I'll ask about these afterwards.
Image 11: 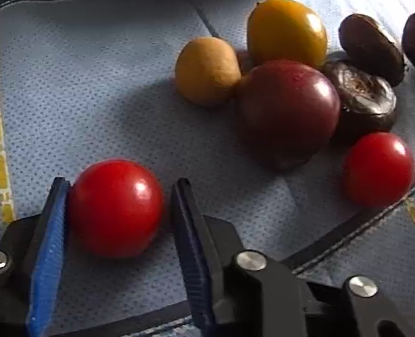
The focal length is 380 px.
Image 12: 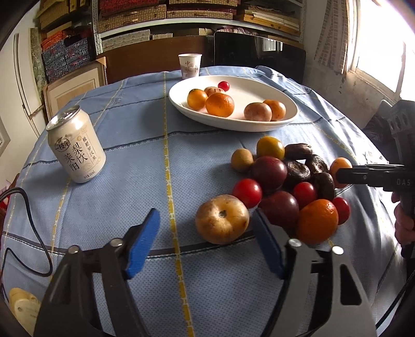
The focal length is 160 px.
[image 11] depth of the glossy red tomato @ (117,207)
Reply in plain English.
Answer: About 104 mm.
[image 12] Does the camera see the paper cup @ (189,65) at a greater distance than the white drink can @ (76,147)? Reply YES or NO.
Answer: YES
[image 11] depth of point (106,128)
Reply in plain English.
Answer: It's roughly 142 mm from the lens.
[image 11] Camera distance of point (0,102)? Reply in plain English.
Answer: It's roughly 137 mm from the lens.
